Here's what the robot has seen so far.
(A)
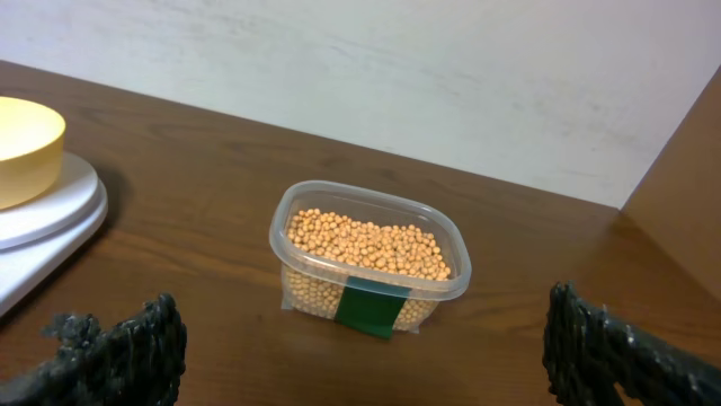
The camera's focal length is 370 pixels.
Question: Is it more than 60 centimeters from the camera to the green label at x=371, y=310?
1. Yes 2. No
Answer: 2.

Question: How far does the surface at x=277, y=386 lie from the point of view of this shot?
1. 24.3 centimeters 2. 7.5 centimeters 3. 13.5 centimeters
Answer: 1.

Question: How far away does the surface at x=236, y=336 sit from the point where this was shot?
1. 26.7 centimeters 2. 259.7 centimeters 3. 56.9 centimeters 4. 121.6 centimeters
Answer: 1.

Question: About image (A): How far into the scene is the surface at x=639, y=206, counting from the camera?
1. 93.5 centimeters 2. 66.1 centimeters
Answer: 2.

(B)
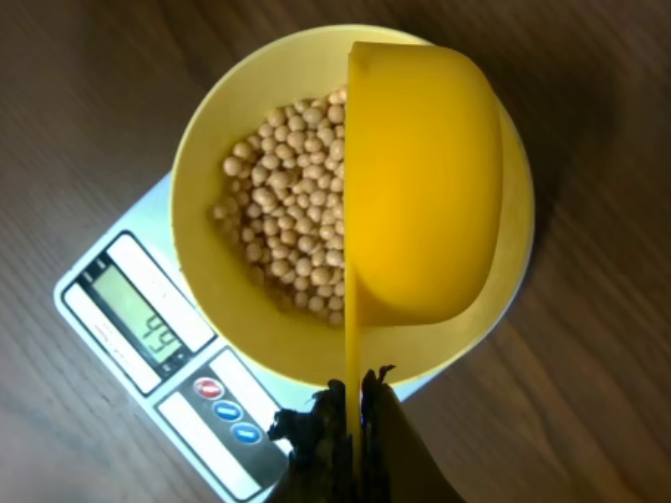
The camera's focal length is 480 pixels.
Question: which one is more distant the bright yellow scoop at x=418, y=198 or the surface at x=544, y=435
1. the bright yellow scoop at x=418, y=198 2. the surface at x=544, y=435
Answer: 2.

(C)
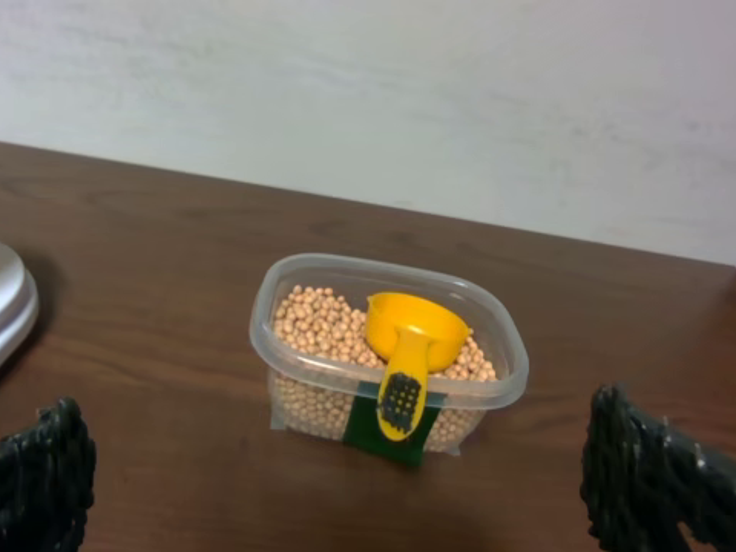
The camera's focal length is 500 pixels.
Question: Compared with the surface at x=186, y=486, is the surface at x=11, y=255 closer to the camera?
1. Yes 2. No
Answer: 2.

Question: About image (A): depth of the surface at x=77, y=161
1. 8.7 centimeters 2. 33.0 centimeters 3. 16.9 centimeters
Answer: 2.

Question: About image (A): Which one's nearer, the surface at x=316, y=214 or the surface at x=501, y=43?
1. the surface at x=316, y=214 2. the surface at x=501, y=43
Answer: 1.

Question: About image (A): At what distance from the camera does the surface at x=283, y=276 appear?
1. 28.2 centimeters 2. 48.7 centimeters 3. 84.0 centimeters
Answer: 1.

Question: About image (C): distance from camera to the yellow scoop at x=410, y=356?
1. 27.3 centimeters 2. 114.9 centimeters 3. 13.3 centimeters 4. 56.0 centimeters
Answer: 1.

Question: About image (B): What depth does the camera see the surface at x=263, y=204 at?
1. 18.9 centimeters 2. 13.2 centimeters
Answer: 1.

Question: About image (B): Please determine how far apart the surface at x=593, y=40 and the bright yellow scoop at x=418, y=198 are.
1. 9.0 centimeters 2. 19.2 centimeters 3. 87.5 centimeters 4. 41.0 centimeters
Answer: 2.

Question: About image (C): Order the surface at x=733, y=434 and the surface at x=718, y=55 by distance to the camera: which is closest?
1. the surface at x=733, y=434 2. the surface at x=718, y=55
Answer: 1.

